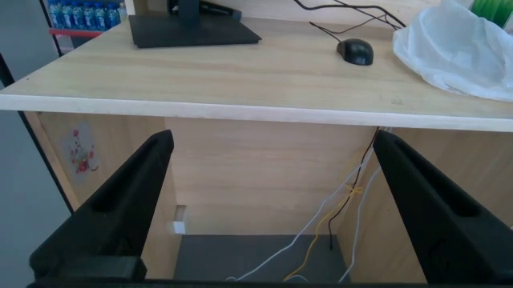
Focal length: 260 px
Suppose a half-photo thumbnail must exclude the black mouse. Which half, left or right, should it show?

left

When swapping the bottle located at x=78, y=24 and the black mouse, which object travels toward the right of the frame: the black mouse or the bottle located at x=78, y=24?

the bottle

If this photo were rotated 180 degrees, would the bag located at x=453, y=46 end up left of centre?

yes

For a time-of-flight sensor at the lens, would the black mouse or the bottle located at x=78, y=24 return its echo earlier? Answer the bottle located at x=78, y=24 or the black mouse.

the black mouse

